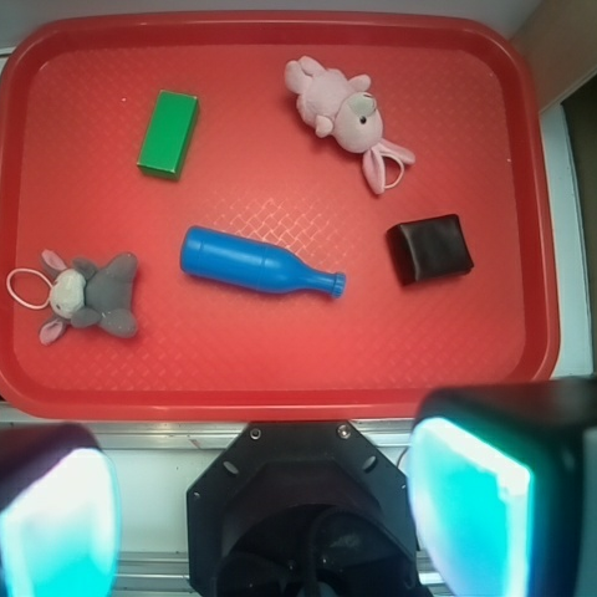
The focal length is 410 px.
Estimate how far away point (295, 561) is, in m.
0.191
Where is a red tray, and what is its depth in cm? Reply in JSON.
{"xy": [220, 353], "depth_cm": 28.2}
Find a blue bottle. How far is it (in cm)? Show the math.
Position in the image: (215, 255)
Opposite edges: (181, 247), (344, 286)
Apparent size = sqrt((344 - 181)^2 + (286 - 247)^2) = 168 px
Real size: about 10.7 cm
Depth = focal length * real size / apparent size = 410 * 10.7 / 168 = 26.1 cm
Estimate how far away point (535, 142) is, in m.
0.290
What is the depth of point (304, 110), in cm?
27.4
